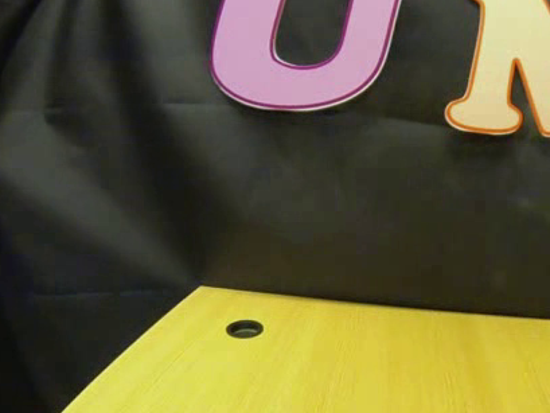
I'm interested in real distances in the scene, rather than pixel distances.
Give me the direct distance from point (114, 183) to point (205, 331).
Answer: 32.2 cm
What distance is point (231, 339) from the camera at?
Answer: 57.3 cm
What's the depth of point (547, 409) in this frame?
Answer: 36.9 cm
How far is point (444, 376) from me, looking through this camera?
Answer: 46.6 cm
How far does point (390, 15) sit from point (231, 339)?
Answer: 56.6 cm
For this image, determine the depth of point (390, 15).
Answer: 57.9 cm
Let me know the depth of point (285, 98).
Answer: 64.5 cm
